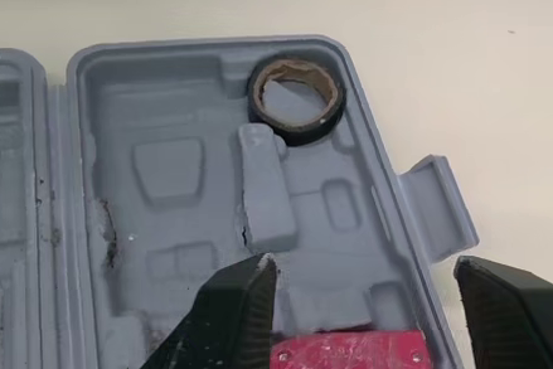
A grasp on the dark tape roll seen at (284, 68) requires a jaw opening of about 4.3 cm.
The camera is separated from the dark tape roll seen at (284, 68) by 22.2 cm.
